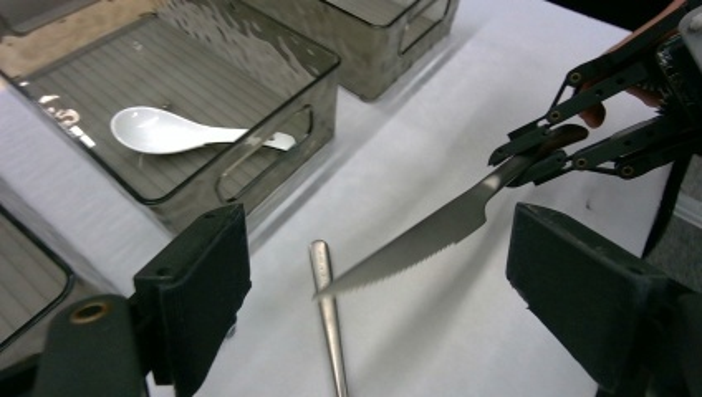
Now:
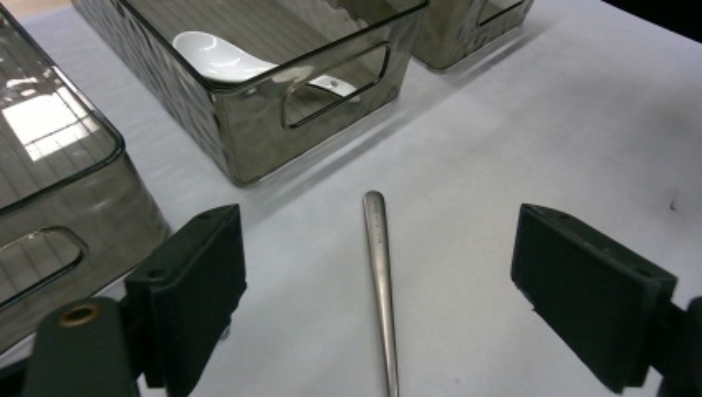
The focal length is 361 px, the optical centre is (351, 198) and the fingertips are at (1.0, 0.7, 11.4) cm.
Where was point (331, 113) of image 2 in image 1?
[270, 173]
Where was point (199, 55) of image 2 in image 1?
[138, 131]
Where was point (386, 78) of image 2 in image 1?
[315, 132]
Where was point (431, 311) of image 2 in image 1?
[376, 346]
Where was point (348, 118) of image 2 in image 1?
[289, 168]
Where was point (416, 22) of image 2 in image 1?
[332, 81]
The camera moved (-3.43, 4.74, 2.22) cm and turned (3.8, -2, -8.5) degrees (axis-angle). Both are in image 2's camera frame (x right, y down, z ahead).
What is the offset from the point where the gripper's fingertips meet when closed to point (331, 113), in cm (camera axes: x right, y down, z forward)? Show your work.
Match in image 1: (270, 173)
Lens distortion: small
Corrected for the turn = (270, 173) rotated by (-3.8, 2, 8.5) degrees = (286, 186)
Shift in y = 186 − 113 = 73 px
Pixels from centre = 186 − 198 = -12 px
Depth = (focal length × move down − pixels from centre × move ahead) ÷ shift = (361 × 4.74 − (-12) × 2.22) ÷ 73 = (1711.14 − (-26.64)) ÷ 73 = 1737.78 ÷ 73 = 23.8 cm
Right of the camera = (x − centre x) × depth ÷ focal length = (331 − 351) × 23.8 ÷ 361 = -1.3 cm
Down from the camera = (y − centre y) × depth ÷ focal length = (113 − 198) × 23.8 ÷ 361 = -5.6 cm
From the fingertips = (right, down, depth) − fingertips = (-1.3, -5.6, 23.8) − (1.0, 0.7, 11.4) = (-2.3, -6.3, 12.4) cm
Between the fingers? no
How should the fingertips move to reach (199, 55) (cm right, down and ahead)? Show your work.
Match in image 1: (138, 131)
Lens distortion: small
Corrected for the turn = (138, 131) rotated by (-3.8, 2, 8.5) degrees = (167, 128)
Shift in y = 128 − 55 = 73 px
Pixels from centre = 128 − 198 = -70 px
Depth = (focal length × move down − pixels from centre × move ahead) ÷ shift = (361 × 4.74 − (-70) × 2.22) ÷ 73 = (1711.14 − (-155.4)) ÷ 73 = 1866.54 ÷ 73 = 25.6 cm
Right of the camera ≈ -10.8 cm
Down from the camera ≈ -10.3 cm
From the fingertips = (right, down, depth) − fingertips = (-10.8, -10.3, 25.6) − (1.0, 0.7, 11.4) = (-11.8, -11.0, 14.2) cm
Between the fingers? no
